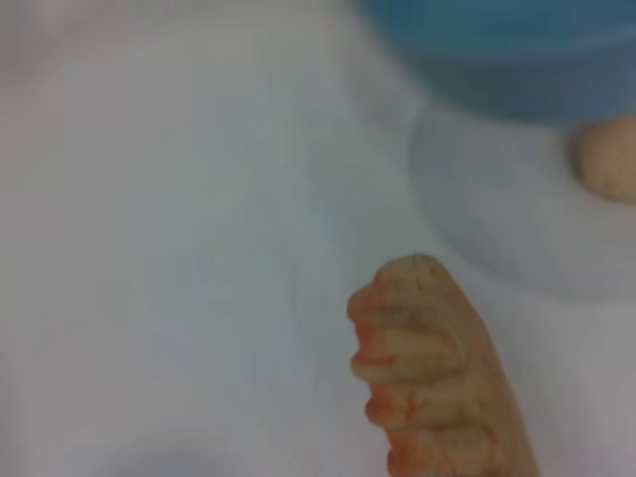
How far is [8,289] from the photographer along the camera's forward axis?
28.1 centimetres

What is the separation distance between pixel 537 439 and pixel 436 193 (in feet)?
0.401

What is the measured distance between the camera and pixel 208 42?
0.353 metres

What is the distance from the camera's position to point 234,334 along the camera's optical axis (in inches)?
10.61

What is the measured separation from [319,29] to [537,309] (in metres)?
0.203

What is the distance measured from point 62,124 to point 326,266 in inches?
6.51

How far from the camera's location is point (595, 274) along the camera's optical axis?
0.914 feet

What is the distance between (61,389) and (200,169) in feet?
0.403

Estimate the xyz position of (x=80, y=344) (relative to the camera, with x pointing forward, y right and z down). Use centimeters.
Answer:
(26.9, -10.8, 4.6)

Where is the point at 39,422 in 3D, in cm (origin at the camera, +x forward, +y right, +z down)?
(25.3, -11.9, 7.6)

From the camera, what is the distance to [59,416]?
255 millimetres

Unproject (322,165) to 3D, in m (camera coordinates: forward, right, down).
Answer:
(0.311, -0.001, -0.039)

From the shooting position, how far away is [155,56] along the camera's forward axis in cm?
34.8

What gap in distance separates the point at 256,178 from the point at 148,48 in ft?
0.368

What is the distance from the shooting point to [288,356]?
0.264m

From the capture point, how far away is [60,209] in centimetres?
30.1

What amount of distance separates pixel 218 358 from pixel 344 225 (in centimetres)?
8.7

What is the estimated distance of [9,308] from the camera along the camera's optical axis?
0.277m
